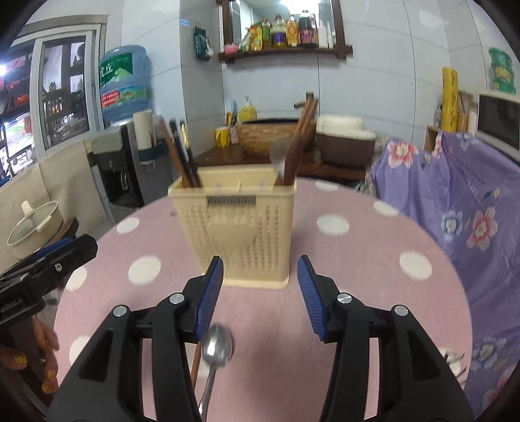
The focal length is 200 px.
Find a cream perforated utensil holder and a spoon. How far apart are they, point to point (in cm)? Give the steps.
Cream perforated utensil holder: at (239, 218), depth ≈ 21.4 cm
Spoon: at (217, 341), depth ≈ 18.4 cm
Gap in the image plane ≈ 14.0 cm
Depth gap = 21.4 - 18.4 = 3.0 cm
Total distance = √(gap in the image plane² + depth gap²) = √(14.0² + 3.0²) = 14.3 cm
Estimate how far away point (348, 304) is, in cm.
6.9
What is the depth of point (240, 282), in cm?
27.8
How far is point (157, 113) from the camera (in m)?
0.863
